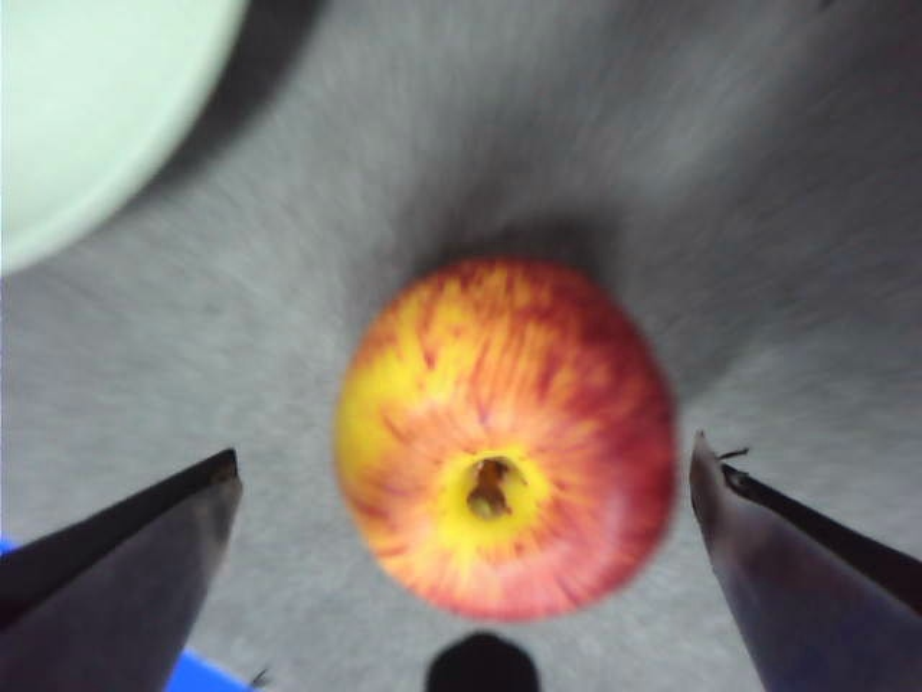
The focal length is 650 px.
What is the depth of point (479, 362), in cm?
11.0
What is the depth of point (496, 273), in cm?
13.0
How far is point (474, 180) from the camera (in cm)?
16.3
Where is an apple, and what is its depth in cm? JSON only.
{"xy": [504, 443], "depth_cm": 11.2}
